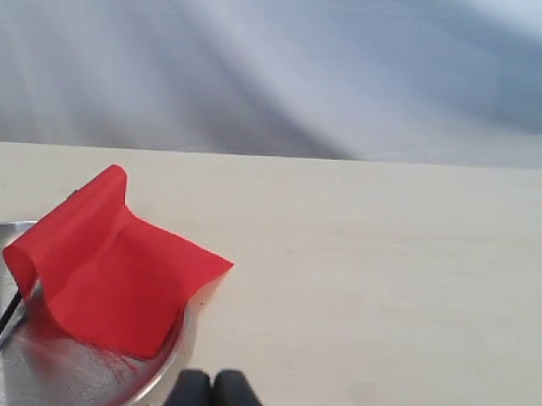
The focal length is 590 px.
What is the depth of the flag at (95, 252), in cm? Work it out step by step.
Physical size ~ 12.4 cm
Endpoints: (50, 213), (175, 321)
Apparent size = sqrt((175 - 50)**2 + (321 - 213)**2) = 165 px
Depth = focal length * physical size / apparent size = 590 * 12.4 / 165 = 44.3 cm
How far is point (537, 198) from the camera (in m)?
0.593
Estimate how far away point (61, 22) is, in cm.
103.6
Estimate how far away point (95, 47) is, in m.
1.055
